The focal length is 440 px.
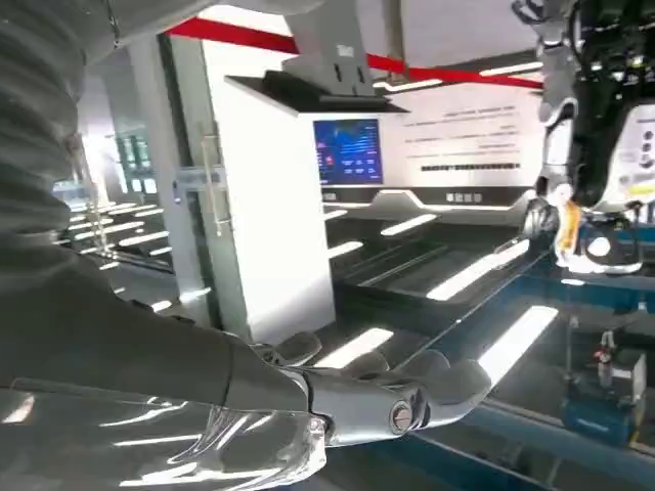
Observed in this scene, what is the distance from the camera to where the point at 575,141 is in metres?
1.534

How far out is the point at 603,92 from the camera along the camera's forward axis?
1.494 metres

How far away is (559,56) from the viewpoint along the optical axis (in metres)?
1.470

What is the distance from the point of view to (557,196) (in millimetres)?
1562

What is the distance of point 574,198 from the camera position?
1.605 metres

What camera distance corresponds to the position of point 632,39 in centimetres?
139.6

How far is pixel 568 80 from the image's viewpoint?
1467 mm

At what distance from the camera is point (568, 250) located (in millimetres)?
1730

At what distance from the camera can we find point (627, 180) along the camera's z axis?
1492mm
